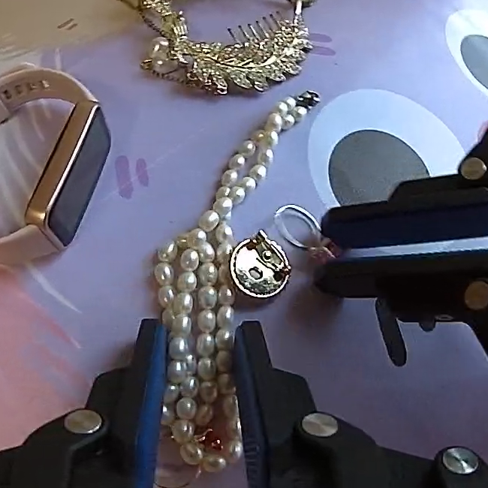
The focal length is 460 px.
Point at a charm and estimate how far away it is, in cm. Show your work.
Position in the image: (260, 269)
Opposite edges: (236, 245), (281, 290)
Size in pixels = √((281 − 236)² + (290 − 245)²) = 64 px
Real size ≈ 1.9 cm
Distance from the camera = focal length × real size / size in pixels = 460 × 1.9 / 64 = 13.7 cm
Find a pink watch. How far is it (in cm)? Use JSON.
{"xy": [64, 191], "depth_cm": 12.3}
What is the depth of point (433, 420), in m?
0.12
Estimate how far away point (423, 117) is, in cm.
16.3
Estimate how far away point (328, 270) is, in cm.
12.6
